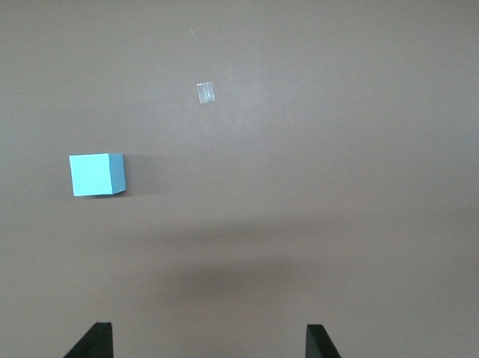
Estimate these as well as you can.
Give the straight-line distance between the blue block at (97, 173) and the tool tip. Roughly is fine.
The gap is 38 cm.
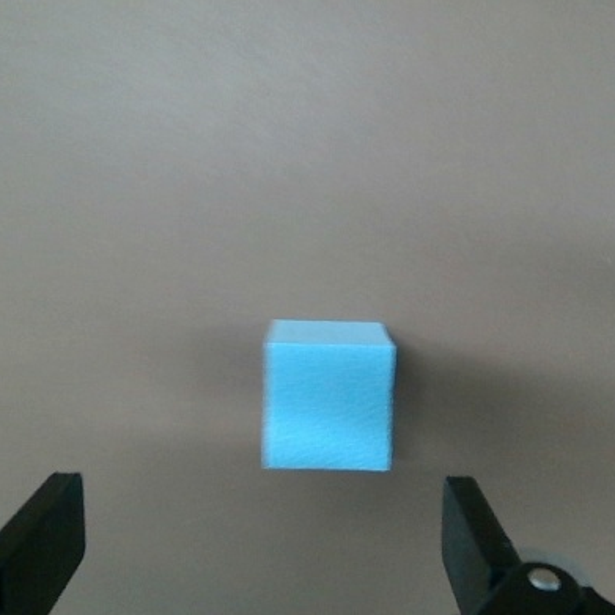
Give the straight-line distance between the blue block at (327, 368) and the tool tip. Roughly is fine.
The gap is 12 cm.
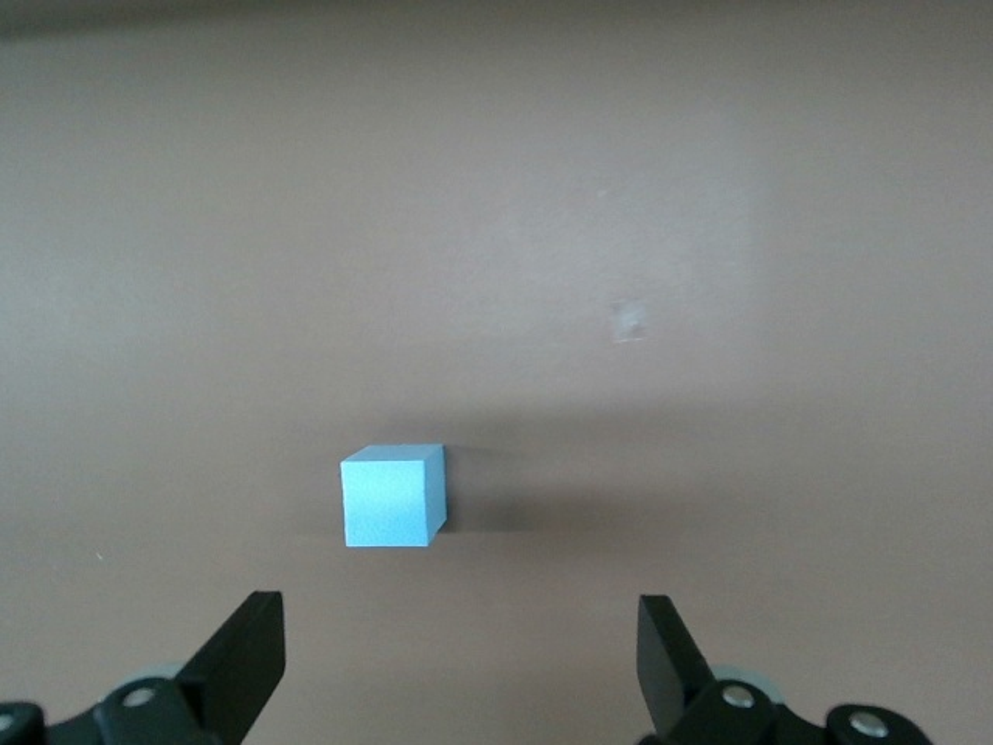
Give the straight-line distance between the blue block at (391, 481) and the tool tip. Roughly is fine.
The gap is 25 cm.
